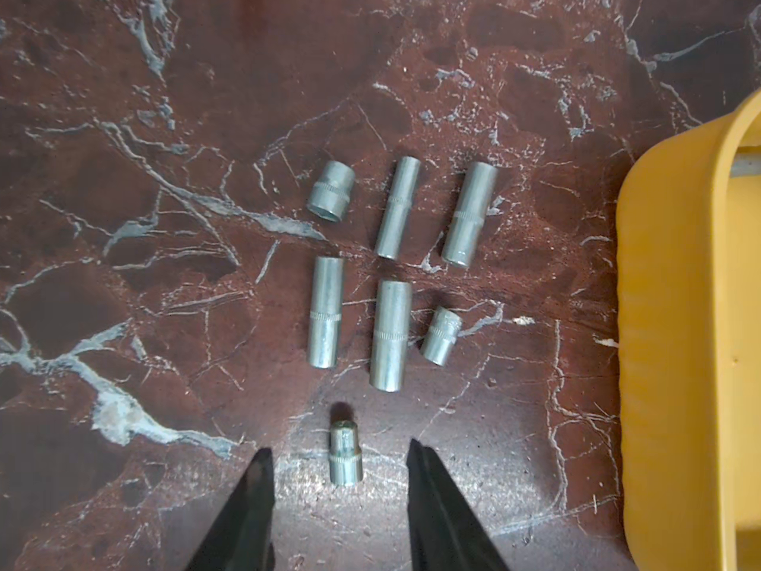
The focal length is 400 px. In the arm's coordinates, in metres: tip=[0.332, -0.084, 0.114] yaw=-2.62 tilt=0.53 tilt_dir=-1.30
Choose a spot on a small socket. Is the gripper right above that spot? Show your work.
Small socket: pixel (345, 454)
Spot straight below the gripper: (315, 364)
Error right in the picture ≈ 0.016 m
Error up in the picture ≈ -0.041 m
Picture right, in the arm's axes = (cos(yaw), sin(yaw)) = (cos(-2.62), sin(-2.62)) = (-0.867, -0.498)
Picture up, in the arm's axes = (-sin(yaw), cos(yaw)) = (0.498, -0.867)
Move = error right × picture right + error up × picture up = 0.016 × (-0.867, -0.498) + (-0.041) × (0.498, -0.867) = (-0.034, 0.028) m
Target = tip + move = (0.332, -0.084) + (-0.034, 0.028) = (0.298, -0.056) m
Distance to move = √((-0.034)² + 0.028²) = 0.044 m
Lined up (within 0.02 m)? 0.044 ≥ 0.02, so no
